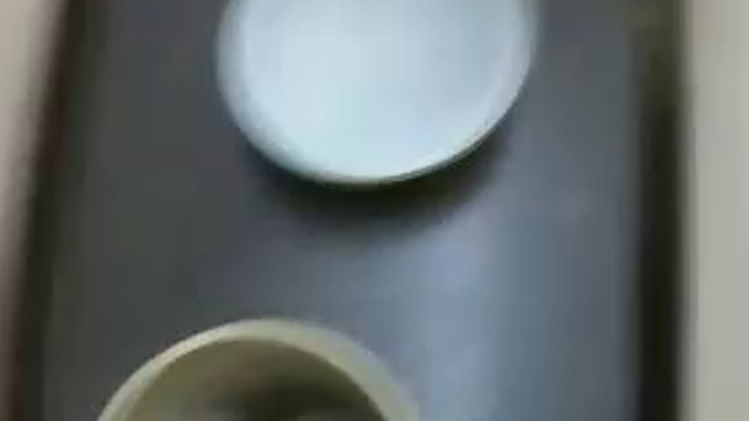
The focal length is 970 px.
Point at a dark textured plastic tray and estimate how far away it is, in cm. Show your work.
Position in the image: (510, 278)
Edges: (16, 240), (681, 283)
Size in pixels = √((681 − 16)² + (283 − 240)²) = 666 px
Actual size ≈ 28.6 cm
Depth = focal length × actual size / size in pixels = 970 × 28.6 / 666 = 41.7 cm
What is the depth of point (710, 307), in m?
0.414
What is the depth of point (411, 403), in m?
0.397
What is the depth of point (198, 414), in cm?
29.0
